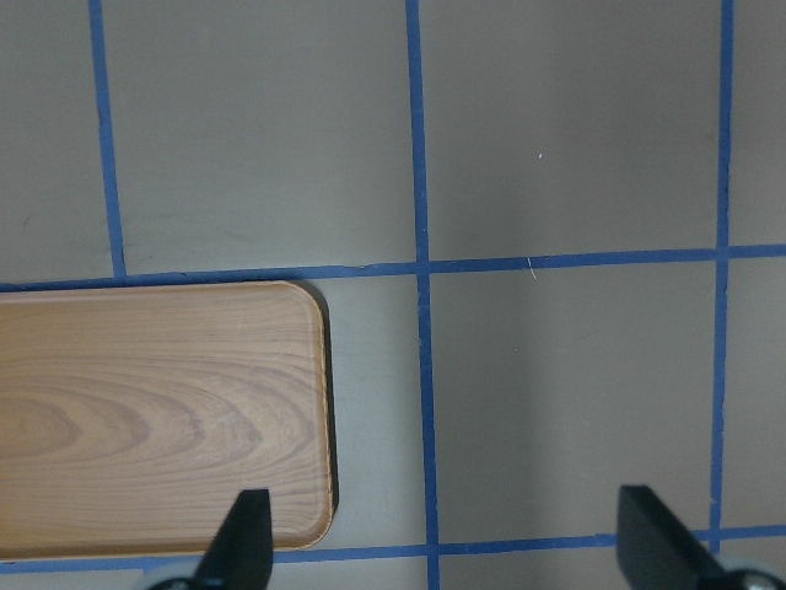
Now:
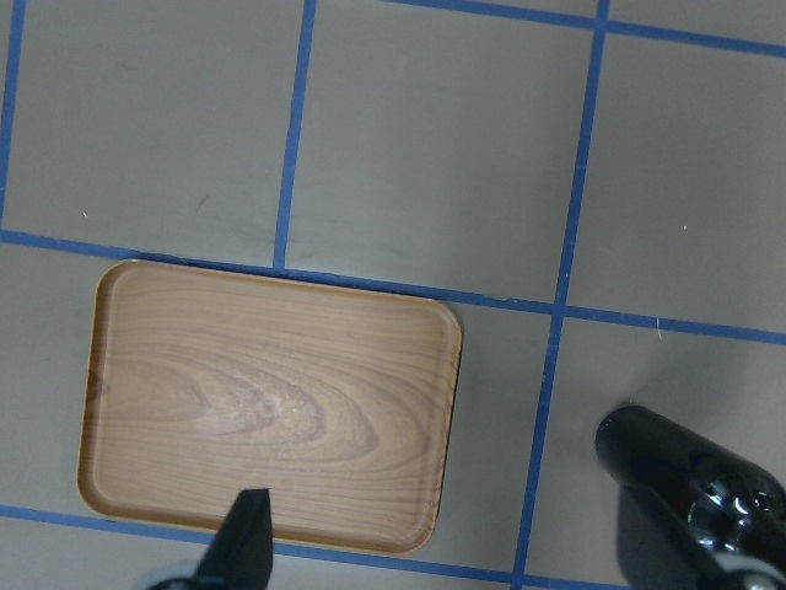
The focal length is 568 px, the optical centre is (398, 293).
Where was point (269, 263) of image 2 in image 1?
[110, 273]
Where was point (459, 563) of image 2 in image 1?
[370, 544]
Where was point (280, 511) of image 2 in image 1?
[175, 525]
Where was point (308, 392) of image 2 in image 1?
[178, 399]
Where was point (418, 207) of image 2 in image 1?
[252, 185]
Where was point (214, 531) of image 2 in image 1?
[113, 556]
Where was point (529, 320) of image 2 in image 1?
[394, 283]
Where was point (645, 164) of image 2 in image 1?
[485, 95]
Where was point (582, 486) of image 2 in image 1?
[482, 445]
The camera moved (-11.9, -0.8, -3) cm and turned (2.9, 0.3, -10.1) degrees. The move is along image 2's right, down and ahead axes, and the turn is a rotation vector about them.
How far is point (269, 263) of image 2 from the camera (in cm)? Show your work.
In image 1: (110, 273)
Lens distortion: small
Corrected for the turn = (110, 273) rotated by (-2.9, -0.3, 10.1) degrees = (113, 251)
Parallax in x = 113 − 269 = -156 px
Pixels from centre = 113 − 398 = -285 px
Depth = (focal length × move right − pixels from centre × move ahead) ÷ parallax = (568 × (-11.9) − (-285) × (-3)) ÷ (-156) = (-6759.2 − 855) ÷ (-156) = -7614.2 ÷ (-156) = 48.8 cm
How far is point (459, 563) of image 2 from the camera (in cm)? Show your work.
In image 1: (370, 544)
Lens distortion: small
Corrected for the turn = (370, 544) rotated by (-2.9, -0.3, 10.1) degrees = (319, 570)
Parallax in x = 319 − 459 = -140 px
Pixels from centre = 319 − 398 = -79 px
Depth = (focal length × move right − pixels from centre × move ahead) ÷ parallax = (568 × (-11.9) − (-79) × (-3)) ÷ (-140) = (-6759.2 − 237) ÷ (-140) = -6996.2 ÷ (-140) = 50.0 cm
